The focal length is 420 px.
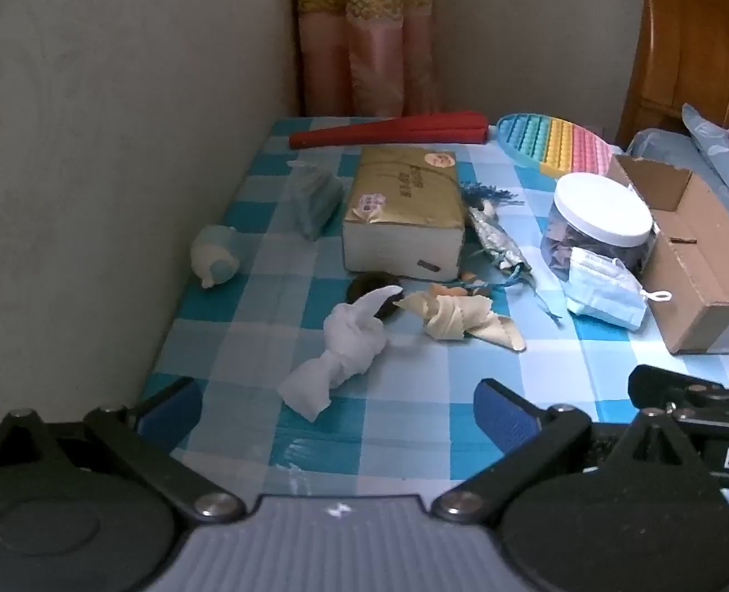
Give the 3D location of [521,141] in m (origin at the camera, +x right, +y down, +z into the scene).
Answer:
(0.219, -0.211, 0.518)

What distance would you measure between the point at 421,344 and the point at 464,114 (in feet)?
1.277

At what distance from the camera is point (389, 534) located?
2.08 inches

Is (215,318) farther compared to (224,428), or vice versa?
(215,318)

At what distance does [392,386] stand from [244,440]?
0.104 meters

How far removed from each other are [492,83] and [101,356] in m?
1.246

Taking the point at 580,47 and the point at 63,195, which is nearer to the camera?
the point at 63,195

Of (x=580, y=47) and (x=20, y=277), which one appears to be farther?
(x=580, y=47)

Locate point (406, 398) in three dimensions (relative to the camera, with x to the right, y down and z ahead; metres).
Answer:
(0.028, 0.068, 0.270)

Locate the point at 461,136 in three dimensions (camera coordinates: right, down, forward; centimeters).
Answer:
(13.3, -21.4, 52.4)

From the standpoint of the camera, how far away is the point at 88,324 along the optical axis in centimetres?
20.8

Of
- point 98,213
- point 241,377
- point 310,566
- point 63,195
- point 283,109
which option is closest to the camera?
point 310,566

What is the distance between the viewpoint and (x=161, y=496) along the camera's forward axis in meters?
0.060

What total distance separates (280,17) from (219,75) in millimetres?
263

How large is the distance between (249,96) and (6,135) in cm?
36.9

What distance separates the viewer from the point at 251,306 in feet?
1.071

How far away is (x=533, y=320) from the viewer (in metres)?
0.315

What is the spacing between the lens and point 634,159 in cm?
37.8

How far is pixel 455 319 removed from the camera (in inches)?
11.49

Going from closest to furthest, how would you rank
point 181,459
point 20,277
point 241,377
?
point 20,277
point 181,459
point 241,377

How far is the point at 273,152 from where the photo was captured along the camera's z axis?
50.6 cm

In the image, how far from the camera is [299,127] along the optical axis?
560mm

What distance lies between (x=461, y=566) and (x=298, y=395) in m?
0.214
